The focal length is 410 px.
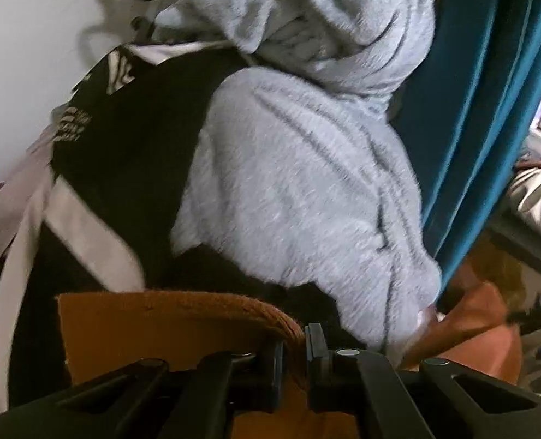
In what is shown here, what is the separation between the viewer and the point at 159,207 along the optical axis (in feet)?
1.22

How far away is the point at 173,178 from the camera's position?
1.269 ft

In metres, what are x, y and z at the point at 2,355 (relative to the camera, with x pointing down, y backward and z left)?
(0.117, -0.292, 0.240)

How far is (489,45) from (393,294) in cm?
33.0

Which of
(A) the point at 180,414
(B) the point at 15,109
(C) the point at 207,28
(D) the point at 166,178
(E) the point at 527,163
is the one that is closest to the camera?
(A) the point at 180,414

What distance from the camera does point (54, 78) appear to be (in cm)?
145.4

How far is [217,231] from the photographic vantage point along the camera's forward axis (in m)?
0.37

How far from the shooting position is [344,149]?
0.44 metres

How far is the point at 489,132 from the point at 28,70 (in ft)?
5.16

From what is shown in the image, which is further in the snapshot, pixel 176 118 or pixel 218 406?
pixel 176 118

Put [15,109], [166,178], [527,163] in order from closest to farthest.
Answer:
1. [166,178]
2. [527,163]
3. [15,109]

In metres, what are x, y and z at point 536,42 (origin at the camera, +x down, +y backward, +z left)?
(-0.231, -0.402, -0.331)

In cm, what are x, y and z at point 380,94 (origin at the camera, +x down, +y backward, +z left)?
(-16.8, -51.4, -14.5)

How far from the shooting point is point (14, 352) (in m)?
0.30

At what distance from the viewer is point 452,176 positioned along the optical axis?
53.8cm

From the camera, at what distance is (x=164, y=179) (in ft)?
1.26

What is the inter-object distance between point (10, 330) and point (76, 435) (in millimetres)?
329

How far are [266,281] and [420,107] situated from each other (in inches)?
13.31

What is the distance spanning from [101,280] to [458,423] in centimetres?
32.7

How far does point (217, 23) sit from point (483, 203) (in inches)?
17.53

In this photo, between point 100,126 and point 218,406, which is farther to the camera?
point 100,126

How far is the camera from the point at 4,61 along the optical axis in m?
1.21

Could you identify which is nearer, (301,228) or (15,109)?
(301,228)
